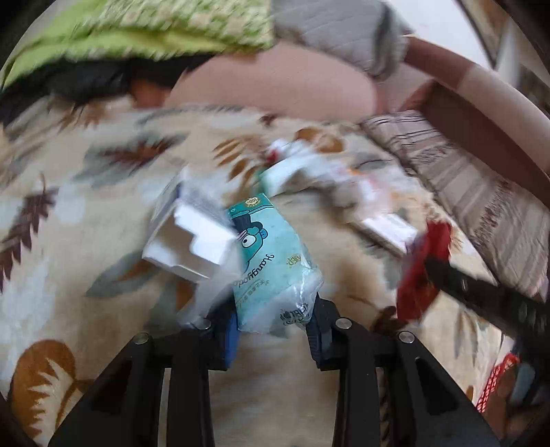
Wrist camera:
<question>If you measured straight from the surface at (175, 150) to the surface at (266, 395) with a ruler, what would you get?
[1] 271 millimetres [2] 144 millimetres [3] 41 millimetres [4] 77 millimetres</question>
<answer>[1]</answer>
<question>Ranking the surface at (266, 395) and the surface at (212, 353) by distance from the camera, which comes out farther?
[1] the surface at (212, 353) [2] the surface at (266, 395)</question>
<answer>[2]</answer>
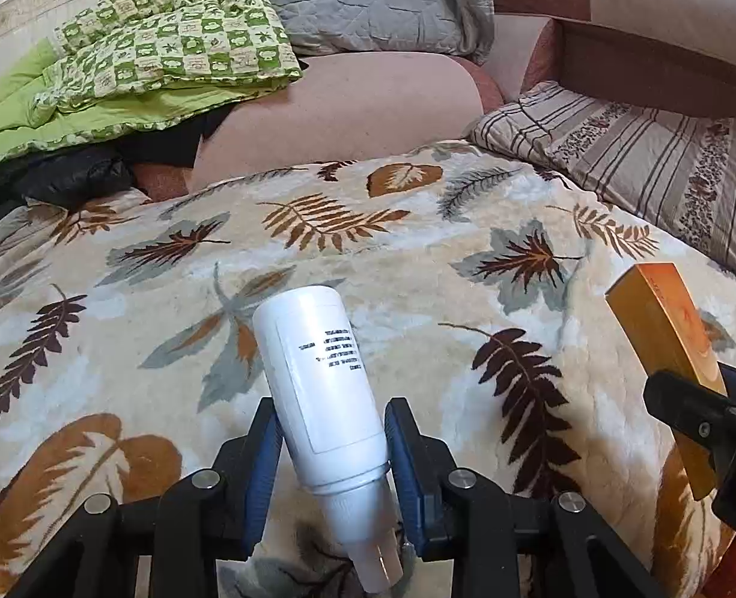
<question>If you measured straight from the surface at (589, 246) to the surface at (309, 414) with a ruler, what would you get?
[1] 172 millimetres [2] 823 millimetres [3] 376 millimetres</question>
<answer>[3]</answer>
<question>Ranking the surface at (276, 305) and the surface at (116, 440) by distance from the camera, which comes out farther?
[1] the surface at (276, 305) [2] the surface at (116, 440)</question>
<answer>[2]</answer>
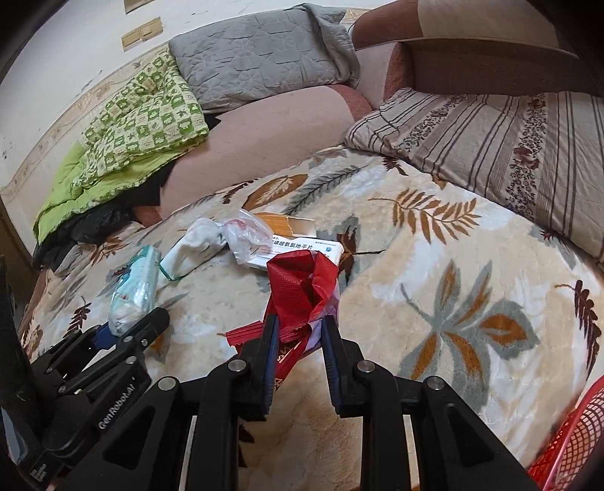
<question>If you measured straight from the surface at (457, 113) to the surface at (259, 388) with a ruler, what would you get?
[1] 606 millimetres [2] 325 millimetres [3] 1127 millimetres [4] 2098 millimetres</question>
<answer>[1]</answer>
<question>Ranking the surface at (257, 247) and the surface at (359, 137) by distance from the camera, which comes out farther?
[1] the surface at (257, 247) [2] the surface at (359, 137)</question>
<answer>[2]</answer>
